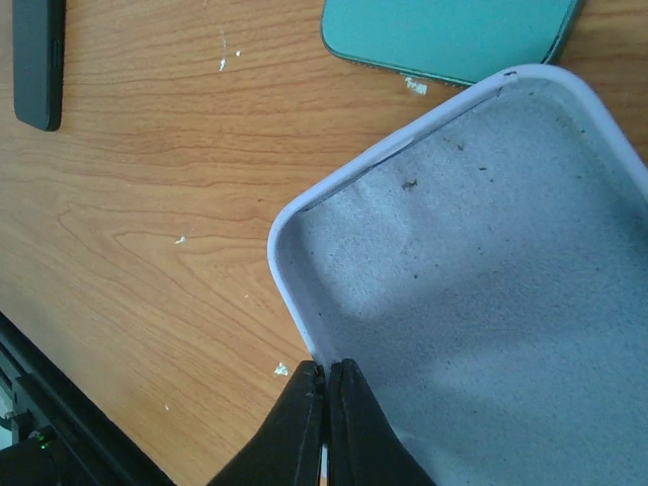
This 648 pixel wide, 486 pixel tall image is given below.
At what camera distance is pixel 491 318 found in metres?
0.090

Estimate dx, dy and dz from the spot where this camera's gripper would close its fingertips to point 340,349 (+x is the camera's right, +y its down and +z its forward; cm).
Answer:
(0.3, -0.4, 0.7)

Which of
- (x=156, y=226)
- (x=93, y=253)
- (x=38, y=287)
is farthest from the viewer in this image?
(x=38, y=287)

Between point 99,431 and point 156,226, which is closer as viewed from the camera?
point 156,226

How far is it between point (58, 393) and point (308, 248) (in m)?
0.296

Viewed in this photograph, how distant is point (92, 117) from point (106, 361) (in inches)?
6.02

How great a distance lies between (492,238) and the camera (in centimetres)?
8.9

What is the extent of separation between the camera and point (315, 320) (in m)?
0.100

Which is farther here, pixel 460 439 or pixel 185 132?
pixel 185 132

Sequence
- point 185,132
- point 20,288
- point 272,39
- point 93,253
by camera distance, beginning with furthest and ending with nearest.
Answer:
point 20,288 → point 93,253 → point 185,132 → point 272,39

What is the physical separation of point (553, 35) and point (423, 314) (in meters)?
0.070

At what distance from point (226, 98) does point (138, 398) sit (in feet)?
0.585

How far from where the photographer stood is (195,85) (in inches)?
6.95

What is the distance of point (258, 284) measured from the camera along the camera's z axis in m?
0.161

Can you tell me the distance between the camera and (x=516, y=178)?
8.7cm

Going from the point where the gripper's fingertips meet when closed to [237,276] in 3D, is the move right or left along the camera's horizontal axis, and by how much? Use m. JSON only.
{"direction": "left", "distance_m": 0.038}

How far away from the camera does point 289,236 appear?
0.104 m

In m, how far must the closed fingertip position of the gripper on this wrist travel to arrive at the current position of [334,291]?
0.021

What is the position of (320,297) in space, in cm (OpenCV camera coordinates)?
(-0.1, 1.5, 10.4)

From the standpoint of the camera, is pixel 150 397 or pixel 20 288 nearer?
pixel 150 397

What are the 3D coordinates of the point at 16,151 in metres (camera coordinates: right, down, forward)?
(-0.255, -0.075, 0.325)

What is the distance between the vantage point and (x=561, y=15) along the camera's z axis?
87 mm

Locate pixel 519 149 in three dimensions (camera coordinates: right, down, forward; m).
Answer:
(0.043, -0.020, 0.087)

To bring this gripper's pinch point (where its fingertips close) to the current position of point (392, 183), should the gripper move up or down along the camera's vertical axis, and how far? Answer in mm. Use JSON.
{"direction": "up", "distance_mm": 47}

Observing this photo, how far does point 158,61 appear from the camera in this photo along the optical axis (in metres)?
0.193

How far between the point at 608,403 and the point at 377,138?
90 mm
